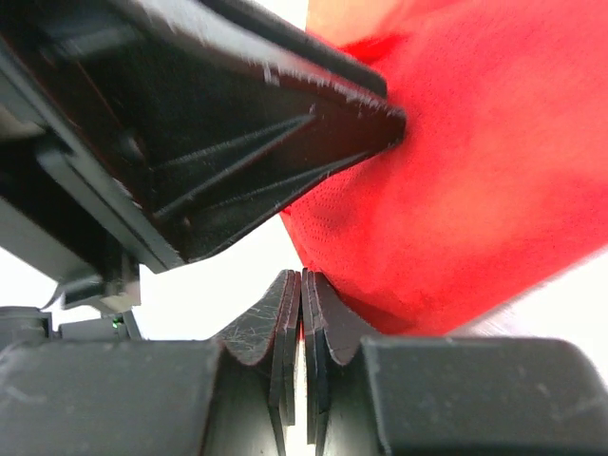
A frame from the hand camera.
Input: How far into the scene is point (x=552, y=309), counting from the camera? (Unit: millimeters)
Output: 93 millimeters.
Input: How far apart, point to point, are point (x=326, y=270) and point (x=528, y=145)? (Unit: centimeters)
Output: 7.9 centimeters.
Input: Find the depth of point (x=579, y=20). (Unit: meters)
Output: 0.088 meters.
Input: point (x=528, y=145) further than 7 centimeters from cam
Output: Yes.
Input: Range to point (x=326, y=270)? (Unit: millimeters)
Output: 146 millimeters.
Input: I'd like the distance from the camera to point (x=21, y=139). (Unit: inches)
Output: 2.6 inches.
